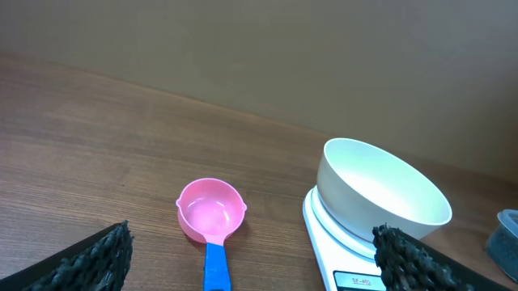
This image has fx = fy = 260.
For a straight-on approach to the white scale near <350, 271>, what lateral and vertical repositioning does the gripper need first?

Shift it 0.100 m to the right and 0.178 m down.

Say whether the arm needs to shift left or right to align with the scoop near <211, 205>.

My answer: left.

Horizontal alignment with the white bowl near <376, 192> requires moving which way, left or right?

My answer: right.

Along the viewing direction, how far away is the scoop near <211, 205>?

About 0.324 m from the camera.

By how much should the gripper move forward to bring its tips level with the white bowl?

0.260 m.

